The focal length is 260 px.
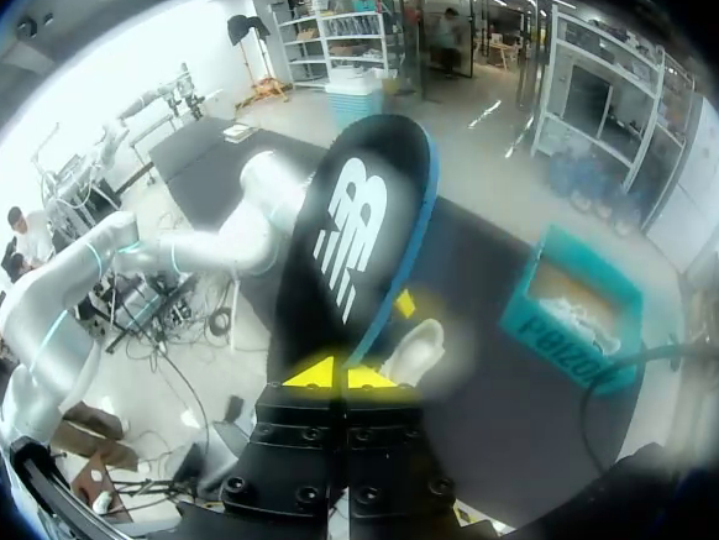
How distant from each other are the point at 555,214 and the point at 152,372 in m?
3.43

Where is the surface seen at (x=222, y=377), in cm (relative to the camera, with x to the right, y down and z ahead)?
(-80.5, 65.1, 131.5)

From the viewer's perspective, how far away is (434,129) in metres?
2.63

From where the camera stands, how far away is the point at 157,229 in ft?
7.22

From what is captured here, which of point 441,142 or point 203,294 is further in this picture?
point 441,142

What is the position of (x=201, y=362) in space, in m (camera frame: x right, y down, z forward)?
(-0.992, 0.600, 1.370)

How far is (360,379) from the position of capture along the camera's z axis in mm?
97

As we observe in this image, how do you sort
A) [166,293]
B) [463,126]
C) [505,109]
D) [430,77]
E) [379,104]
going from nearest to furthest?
[166,293], [379,104], [463,126], [505,109], [430,77]

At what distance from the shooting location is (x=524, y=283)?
525 mm

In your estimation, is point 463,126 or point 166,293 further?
point 463,126

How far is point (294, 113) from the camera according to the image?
329.8cm

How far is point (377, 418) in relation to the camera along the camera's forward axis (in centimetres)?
7.7

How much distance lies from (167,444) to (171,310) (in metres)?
0.99

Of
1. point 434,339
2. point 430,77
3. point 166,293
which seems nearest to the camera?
point 434,339

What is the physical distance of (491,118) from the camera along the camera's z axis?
2.78m

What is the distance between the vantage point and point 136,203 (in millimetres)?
2685

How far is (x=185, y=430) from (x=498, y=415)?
165.0 centimetres

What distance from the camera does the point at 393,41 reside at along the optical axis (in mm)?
2400

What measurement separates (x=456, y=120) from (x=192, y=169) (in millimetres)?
2985

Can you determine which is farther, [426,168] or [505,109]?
[505,109]

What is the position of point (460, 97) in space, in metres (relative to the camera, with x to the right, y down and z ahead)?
(1.625, -2.682, 3.216)

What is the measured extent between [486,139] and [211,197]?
2.82 meters

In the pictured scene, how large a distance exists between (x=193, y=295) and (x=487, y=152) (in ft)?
9.89
